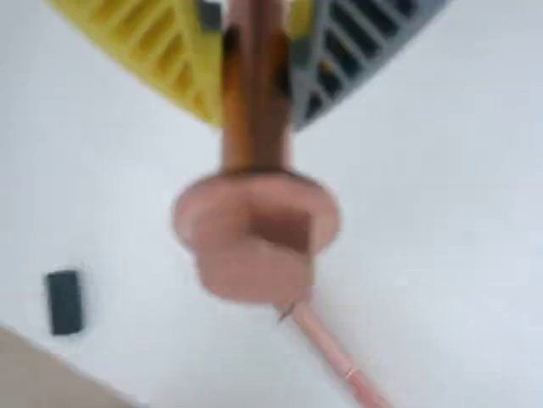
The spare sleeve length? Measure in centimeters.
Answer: about 4.8 centimetres
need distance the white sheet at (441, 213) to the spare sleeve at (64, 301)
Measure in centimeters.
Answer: about 36.2 centimetres
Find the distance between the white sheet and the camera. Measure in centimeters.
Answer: about 40.5 centimetres
